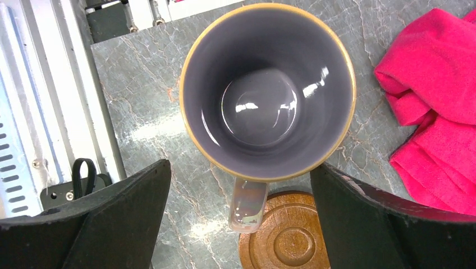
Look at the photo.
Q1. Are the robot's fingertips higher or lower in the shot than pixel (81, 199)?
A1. Higher.

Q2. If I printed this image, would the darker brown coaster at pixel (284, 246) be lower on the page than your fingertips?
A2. Yes.

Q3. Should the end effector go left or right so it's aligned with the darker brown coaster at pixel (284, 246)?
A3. Right.

